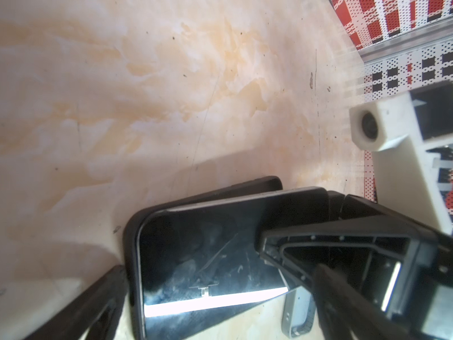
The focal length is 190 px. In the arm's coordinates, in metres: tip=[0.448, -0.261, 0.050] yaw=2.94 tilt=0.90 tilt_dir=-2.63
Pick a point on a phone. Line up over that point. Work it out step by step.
Phone: at (202, 259)
Going straight down, the gripper lands at: (190, 265)
Error right in the image ≈ 0.007 m
Error up in the image ≈ 0.001 m
Image right, in the arm's axes = (cos(yaw), sin(yaw)) = (cos(2.94), sin(2.94)) = (-0.980, 0.200)
Image up, in the arm's axes = (-sin(yaw), cos(yaw)) = (-0.200, -0.980)
Move = error right × image right + error up × image up = 0.007 × (-0.980, 0.200) + 0.001 × (-0.200, -0.980) = (-0.007, 0.000) m
New position = tip + move = (0.448, -0.261) + (-0.007, 0.000) = (0.441, -0.261) m
Length of the move = √((-0.007)² + 0.000²) = 0.007 m
Lined up before the move (within 0.02 m)? 0.007 < 0.02, so yes
